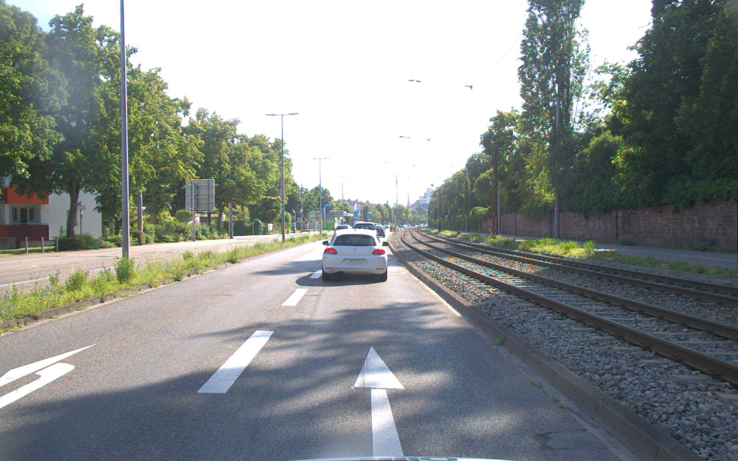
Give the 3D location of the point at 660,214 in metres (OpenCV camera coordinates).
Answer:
(13.96, -0.55, 30.30)

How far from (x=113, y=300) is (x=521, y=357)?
8207 mm

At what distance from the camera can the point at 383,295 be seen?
12.9 meters

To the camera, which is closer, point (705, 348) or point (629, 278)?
point (705, 348)

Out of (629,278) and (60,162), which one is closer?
(629,278)

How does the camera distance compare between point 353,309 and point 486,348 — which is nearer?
point 486,348

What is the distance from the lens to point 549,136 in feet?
154

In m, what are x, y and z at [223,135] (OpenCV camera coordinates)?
(-18.12, -10.40, 74.23)

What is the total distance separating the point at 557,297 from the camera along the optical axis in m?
11.4

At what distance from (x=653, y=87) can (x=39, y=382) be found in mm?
29017

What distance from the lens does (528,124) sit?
49258 millimetres

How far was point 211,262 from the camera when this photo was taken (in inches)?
825

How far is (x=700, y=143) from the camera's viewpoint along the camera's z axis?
25.5 m

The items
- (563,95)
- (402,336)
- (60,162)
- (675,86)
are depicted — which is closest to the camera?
(402,336)

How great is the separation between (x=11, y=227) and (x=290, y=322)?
44.2 meters

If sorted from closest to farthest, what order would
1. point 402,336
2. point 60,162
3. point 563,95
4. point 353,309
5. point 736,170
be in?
point 402,336 → point 353,309 → point 736,170 → point 60,162 → point 563,95

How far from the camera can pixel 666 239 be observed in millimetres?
29522

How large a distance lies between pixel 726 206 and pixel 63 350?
2453 centimetres

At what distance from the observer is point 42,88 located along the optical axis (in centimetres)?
2979

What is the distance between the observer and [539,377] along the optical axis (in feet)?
19.9

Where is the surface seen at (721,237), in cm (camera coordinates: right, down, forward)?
(1376, 40, 2468)

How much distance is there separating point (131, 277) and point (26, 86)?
20.3m

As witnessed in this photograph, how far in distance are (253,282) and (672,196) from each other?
2069cm
